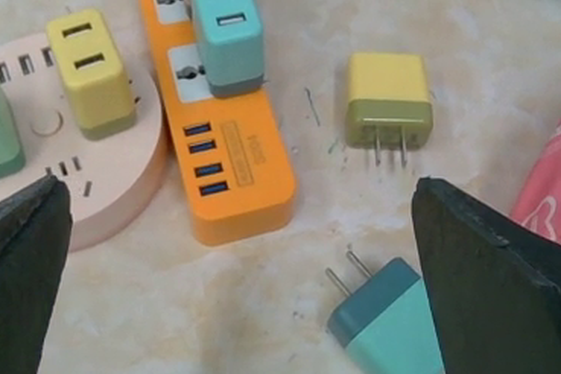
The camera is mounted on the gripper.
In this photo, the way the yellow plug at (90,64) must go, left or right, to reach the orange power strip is right.
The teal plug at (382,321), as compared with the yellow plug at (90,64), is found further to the right in the image.
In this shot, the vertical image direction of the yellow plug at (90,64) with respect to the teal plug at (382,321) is up.
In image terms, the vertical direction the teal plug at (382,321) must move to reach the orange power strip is up.
